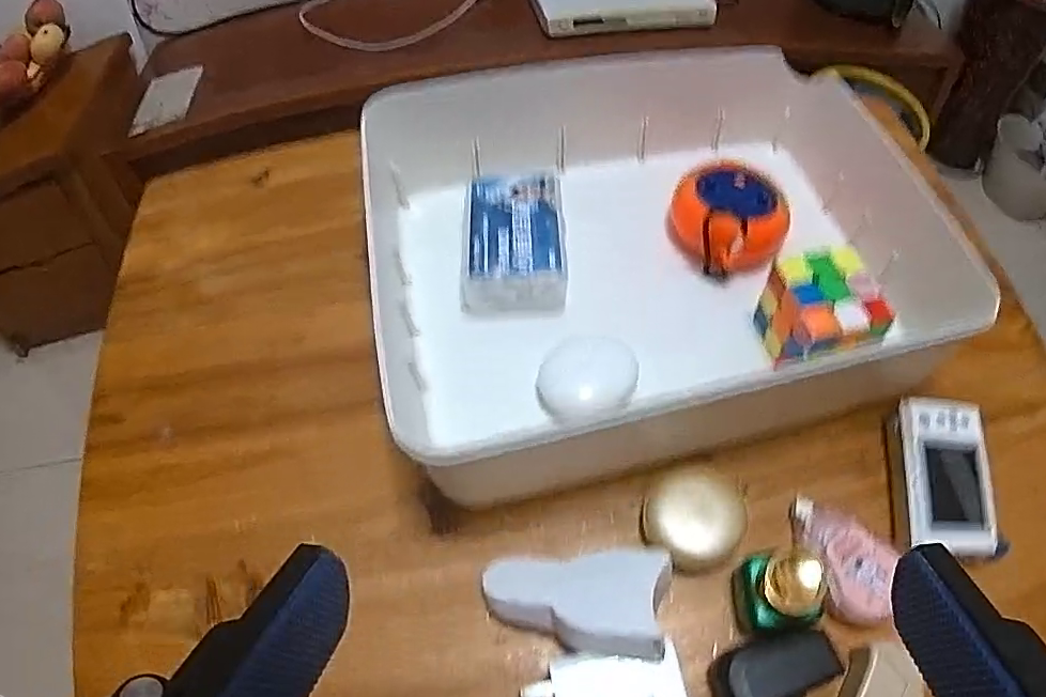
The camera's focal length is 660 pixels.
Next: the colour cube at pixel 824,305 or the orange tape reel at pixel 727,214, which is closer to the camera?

The colour cube is closest.

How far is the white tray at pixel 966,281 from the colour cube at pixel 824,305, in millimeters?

That's roughly 88 mm.

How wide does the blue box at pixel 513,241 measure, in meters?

The blue box at pixel 513,241: about 0.054 m.

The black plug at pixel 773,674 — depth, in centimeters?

Close to 26.3 cm.

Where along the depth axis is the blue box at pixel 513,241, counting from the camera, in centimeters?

It's roughly 36.3 cm from the lens.

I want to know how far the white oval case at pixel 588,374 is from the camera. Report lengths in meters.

Estimated at 0.336 m.

